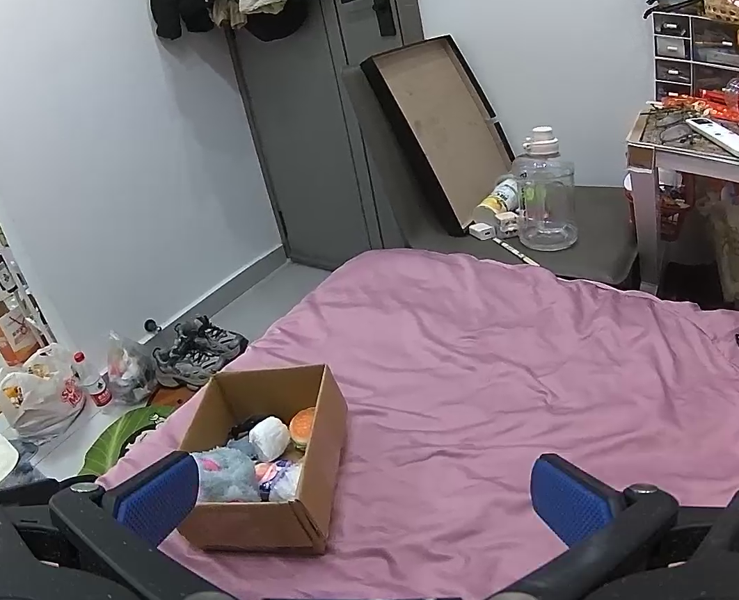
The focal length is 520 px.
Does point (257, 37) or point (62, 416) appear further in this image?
point (257, 37)

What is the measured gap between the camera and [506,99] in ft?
3.852

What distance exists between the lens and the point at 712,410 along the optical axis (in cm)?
49.0

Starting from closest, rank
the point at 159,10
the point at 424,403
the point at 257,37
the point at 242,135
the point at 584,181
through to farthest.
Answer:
the point at 424,403 → the point at 584,181 → the point at 159,10 → the point at 257,37 → the point at 242,135

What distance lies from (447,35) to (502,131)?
0.905 feet

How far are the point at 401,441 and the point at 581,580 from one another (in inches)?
20.68

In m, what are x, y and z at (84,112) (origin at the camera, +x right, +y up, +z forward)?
(-0.829, 0.562, 1.290)

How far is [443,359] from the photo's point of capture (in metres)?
0.681

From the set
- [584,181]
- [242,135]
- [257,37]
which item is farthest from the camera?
[242,135]

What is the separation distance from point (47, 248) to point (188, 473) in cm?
149.4

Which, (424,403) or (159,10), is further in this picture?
(159,10)

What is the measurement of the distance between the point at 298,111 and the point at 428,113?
2.289 feet

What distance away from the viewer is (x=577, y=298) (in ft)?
2.336

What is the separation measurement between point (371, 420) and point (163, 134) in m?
1.310

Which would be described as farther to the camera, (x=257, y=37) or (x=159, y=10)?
(x=257, y=37)

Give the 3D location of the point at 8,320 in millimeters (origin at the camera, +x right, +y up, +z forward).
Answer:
(-1360, -56, 1613)

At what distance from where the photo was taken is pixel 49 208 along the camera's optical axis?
4.202 feet

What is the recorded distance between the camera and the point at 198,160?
5.409 feet

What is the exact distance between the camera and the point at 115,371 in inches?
55.80

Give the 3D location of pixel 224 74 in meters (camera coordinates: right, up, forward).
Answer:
(-0.496, 0.788, 1.631)

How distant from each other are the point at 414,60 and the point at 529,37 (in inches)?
10.94

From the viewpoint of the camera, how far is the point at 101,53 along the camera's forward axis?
1271 millimetres

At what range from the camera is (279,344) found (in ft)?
2.562
